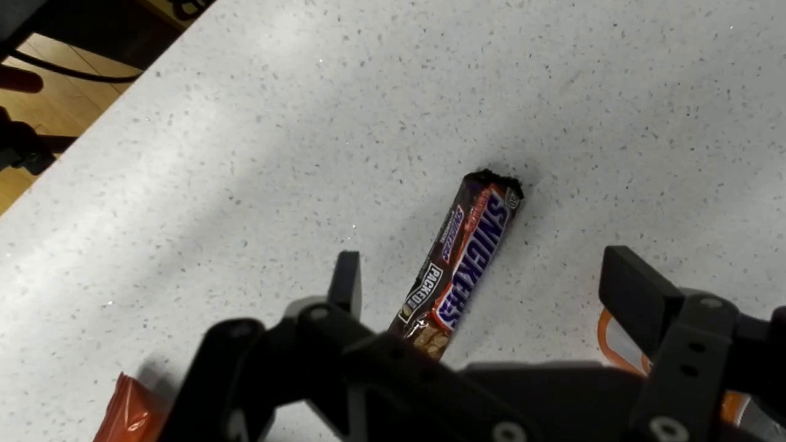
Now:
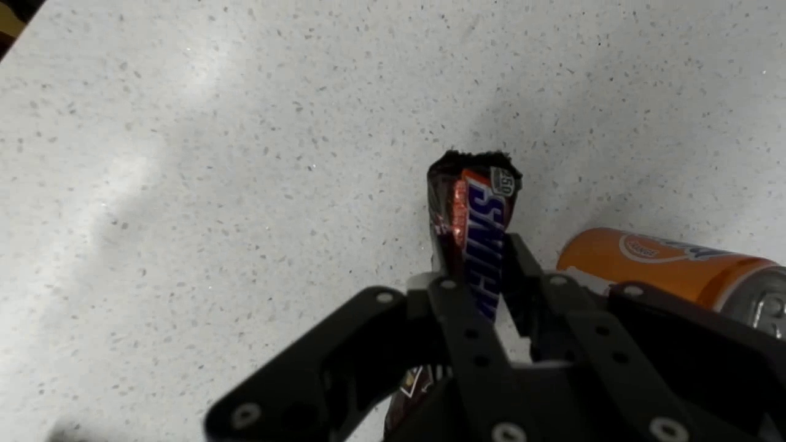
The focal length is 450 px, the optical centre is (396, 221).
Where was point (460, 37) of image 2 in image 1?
[559, 88]
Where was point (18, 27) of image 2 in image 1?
[187, 21]
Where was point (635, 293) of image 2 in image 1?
on the gripper
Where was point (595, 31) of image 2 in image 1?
[686, 102]
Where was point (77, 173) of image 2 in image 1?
[209, 151]
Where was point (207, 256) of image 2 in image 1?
[299, 241]
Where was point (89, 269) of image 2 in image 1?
[203, 232]
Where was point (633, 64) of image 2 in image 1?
[716, 138]
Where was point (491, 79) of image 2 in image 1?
[579, 130]
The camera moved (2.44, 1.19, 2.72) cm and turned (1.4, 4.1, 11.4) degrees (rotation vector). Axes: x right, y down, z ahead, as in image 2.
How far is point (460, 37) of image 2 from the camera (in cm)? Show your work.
Match in image 1: (559, 88)
Lens distortion: small
Corrected for the turn = (559, 88) rotated by (-1.4, -4.1, -11.4) degrees = (495, 77)
Disparity in y = 77 − 37 = 40 px
Pixels from centre = 77 − 221 = -144 px
Depth = (focal length × move down − pixels from centre × move ahead) ÷ disparity = (450 × 1.19 − (-144) × 2.72) ÷ 40 = (535.5 − (-391.68)) ÷ 40 = 927.18 ÷ 40 = 23.2 cm
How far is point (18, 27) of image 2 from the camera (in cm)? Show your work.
Match in image 1: (187, 21)
Lens distortion: small
Corrected for the turn = (187, 21) rotated by (-1.4, -4.1, -11.4) degrees = (113, 76)
Disparity in x = 113 − 18 = 95 px
Pixels from centre = 113 − 396 = -283 px
Depth = (focal length × move right − pixels from centre × move ahead) ÷ disparity = (450 × 2.44 − (-283) × 2.72) ÷ 95 = (1098 − (-769.76)) ÷ 95 = 1867.76 ÷ 95 = 19.7 cm
